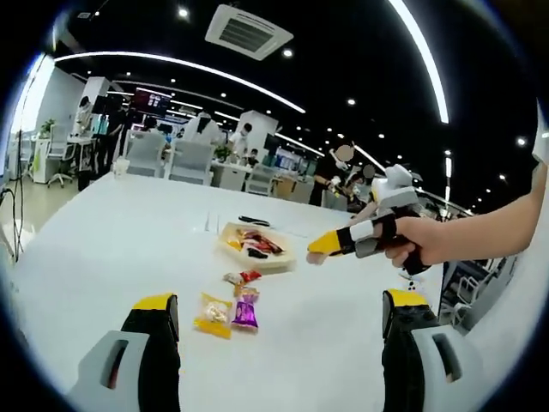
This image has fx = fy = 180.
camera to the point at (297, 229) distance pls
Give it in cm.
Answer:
The depth is 76.4 cm.
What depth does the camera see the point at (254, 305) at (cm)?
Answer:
28.0 cm from the camera.
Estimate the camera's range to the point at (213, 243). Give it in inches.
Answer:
Roughly 17.2 in from the viewpoint.
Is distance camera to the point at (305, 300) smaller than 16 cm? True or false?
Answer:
False
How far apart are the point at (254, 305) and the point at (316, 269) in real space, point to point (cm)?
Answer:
About 24.4 cm apart.
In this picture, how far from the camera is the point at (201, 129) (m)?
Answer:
About 2.001 m.
